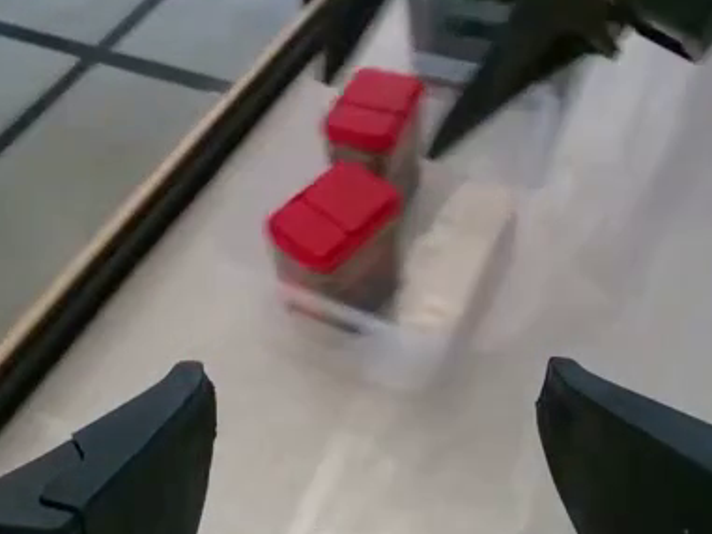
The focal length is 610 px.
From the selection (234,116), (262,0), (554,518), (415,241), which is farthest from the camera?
(262,0)

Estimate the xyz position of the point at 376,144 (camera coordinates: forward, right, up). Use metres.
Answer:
(0.340, 0.011, 0.068)

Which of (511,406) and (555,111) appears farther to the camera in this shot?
(555,111)

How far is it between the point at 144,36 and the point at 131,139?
0.539 meters

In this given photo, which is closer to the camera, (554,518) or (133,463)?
(133,463)

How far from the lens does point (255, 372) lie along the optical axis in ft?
1.153

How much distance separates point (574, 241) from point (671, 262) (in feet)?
0.190

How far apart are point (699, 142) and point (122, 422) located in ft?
1.553

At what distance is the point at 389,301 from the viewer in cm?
37.5

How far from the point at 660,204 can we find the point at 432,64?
197 mm

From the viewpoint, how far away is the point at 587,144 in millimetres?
451

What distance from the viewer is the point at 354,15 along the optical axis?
0.254 metres

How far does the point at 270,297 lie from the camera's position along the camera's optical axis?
1.255 ft

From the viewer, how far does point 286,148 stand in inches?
18.29

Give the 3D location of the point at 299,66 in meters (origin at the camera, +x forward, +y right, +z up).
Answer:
(0.517, -0.048, 0.170)

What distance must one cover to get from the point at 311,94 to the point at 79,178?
1323 mm

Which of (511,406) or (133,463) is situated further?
(511,406)

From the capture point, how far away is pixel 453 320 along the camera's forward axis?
36.7cm

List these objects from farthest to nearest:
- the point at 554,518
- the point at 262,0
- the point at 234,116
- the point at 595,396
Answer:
the point at 262,0 > the point at 234,116 > the point at 554,518 > the point at 595,396

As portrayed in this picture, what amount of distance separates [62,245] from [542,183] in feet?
4.410

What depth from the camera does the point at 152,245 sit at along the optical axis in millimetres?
411

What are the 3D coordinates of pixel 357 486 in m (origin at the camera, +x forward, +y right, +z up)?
(0.310, 0.001, -0.114)

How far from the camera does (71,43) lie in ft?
6.661
